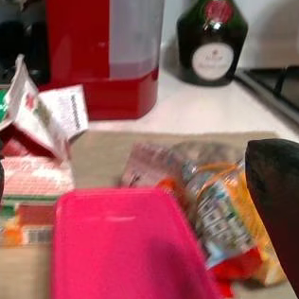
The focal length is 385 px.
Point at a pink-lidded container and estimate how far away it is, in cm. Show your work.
Pixel: (133, 259)
Edges: (50, 262), (204, 262)
Size in the image = 204 - 50 = 154 px
Real size: about 6.6 cm
Distance = focal length * real size / size in the image = 385 * 6.6 / 154 = 16.5 cm
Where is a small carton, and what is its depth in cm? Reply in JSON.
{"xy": [36, 113], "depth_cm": 23.9}
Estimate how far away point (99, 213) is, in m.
0.19
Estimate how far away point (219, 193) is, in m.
0.23
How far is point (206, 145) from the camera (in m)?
0.28
